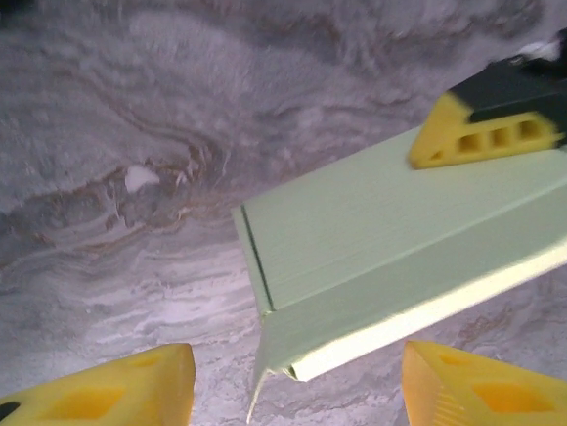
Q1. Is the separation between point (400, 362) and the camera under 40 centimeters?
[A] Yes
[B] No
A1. A

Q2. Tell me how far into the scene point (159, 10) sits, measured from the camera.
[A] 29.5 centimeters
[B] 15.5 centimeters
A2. A

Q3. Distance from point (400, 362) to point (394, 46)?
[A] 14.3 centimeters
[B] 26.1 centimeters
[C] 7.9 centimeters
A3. B

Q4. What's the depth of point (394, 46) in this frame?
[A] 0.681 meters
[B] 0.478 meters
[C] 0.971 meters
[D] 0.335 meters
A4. D

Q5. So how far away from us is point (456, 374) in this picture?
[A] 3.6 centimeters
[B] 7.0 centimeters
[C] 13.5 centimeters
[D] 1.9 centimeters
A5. B

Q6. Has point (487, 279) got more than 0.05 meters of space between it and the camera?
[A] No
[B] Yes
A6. B

